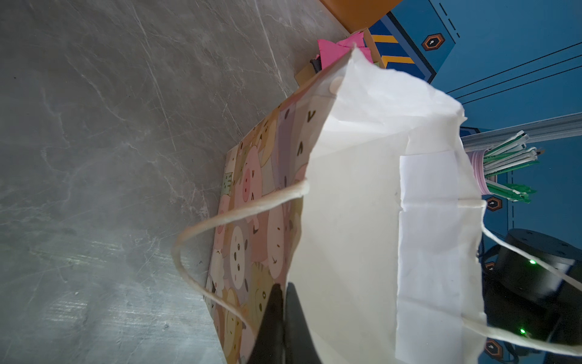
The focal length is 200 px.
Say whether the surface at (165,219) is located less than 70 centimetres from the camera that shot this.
yes
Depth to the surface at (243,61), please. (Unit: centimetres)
~35.4 centimetres
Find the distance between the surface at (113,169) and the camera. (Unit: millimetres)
~253 millimetres
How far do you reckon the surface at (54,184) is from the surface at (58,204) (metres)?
~0.022 metres
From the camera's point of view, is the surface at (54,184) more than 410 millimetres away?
no
